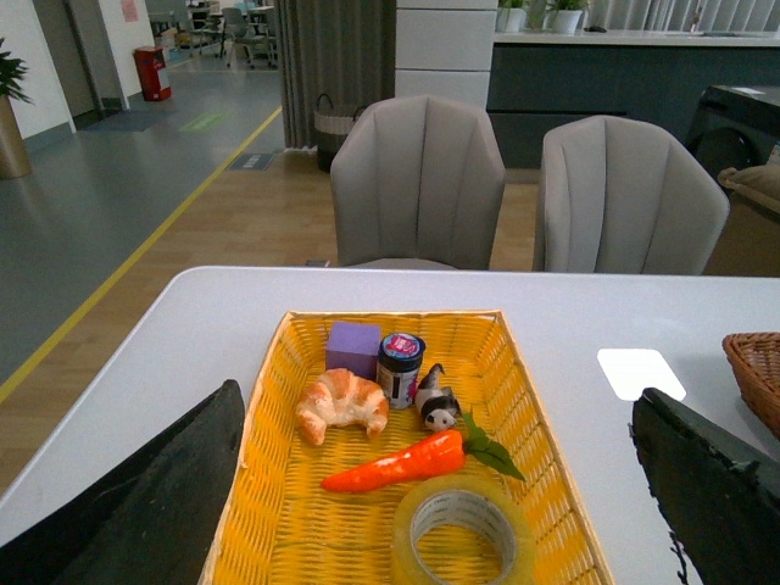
what's the side-to-side gap from the fingers to the tape @ (463, 531)
Tell me briefly.
About 5.7 cm to the right.
Would the gripper still be short of the tape @ (463, 531) after advancing 30 cm in the direction it points? (yes/no)
No.
